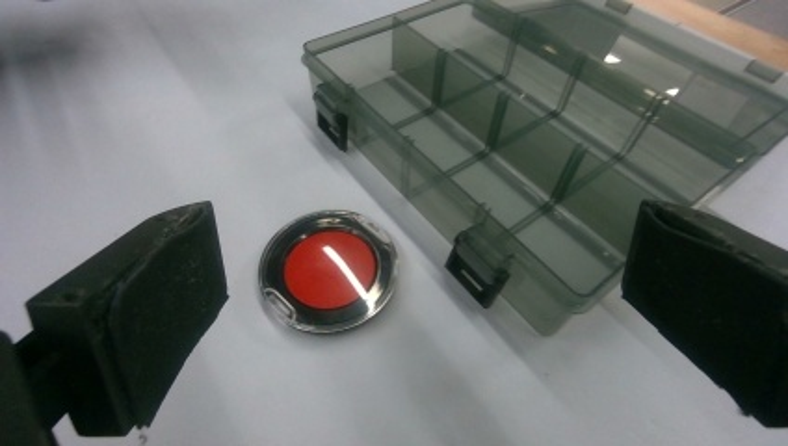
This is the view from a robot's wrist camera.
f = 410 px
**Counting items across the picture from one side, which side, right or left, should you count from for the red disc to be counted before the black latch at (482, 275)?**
left

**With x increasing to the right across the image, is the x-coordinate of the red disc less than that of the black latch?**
yes

